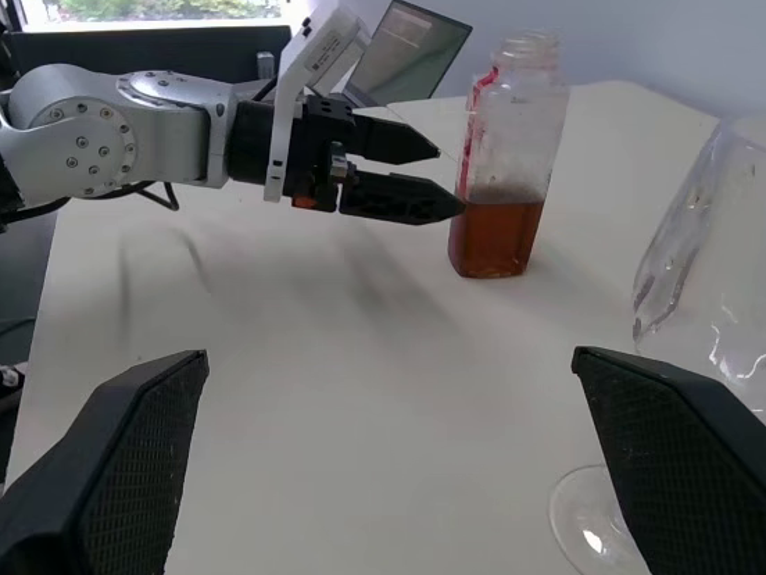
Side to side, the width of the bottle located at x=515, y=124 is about 0.059 m.
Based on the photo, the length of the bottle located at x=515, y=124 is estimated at 0.156 m.
